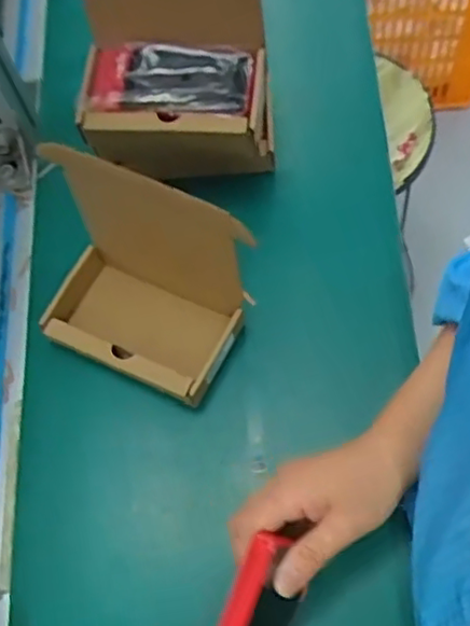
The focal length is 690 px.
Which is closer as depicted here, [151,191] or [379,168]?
[151,191]

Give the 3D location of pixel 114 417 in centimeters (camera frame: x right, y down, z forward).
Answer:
(-9.1, 8.0, 52.7)

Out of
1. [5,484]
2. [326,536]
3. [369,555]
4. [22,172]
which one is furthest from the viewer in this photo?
[22,172]

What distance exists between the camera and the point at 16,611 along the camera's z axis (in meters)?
0.466

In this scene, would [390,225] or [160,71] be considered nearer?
[160,71]

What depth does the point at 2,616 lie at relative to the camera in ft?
1.513

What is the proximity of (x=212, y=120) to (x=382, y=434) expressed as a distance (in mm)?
277

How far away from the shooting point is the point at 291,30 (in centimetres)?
58.5

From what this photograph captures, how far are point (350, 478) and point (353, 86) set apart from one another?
0.380m

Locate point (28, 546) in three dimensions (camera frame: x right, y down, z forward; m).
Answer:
(-0.148, 0.168, 0.488)

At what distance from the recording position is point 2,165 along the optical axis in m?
0.632

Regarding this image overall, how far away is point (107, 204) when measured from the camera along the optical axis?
0.486m

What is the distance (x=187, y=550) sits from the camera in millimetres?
486

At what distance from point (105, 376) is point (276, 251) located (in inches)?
7.84

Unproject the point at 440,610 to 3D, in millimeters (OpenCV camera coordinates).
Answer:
(93, 135, 293)

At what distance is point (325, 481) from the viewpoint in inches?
15.44

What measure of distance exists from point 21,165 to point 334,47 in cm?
28.7

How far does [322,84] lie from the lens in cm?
61.8

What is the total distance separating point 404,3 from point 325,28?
109.5 centimetres

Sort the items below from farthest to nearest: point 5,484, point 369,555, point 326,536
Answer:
point 5,484 > point 369,555 > point 326,536

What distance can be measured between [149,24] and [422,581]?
1.698 ft

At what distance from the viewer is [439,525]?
29.1cm

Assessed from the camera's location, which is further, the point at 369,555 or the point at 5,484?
the point at 5,484
